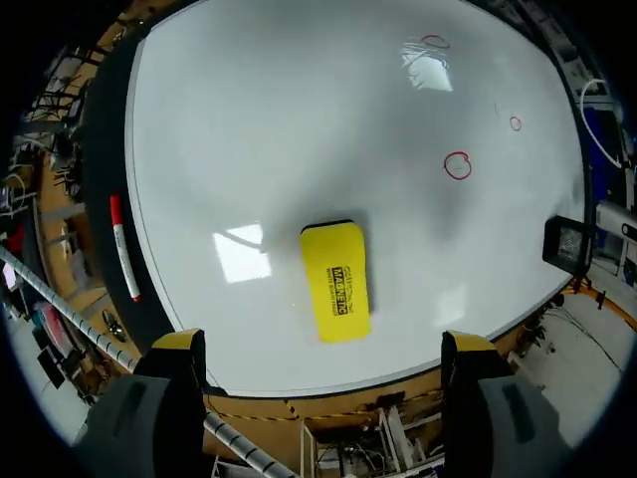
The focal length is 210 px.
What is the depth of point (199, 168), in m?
0.163
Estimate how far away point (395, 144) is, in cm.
16.6
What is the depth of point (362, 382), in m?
0.240
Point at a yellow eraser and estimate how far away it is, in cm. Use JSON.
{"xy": [332, 246], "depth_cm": 16.4}
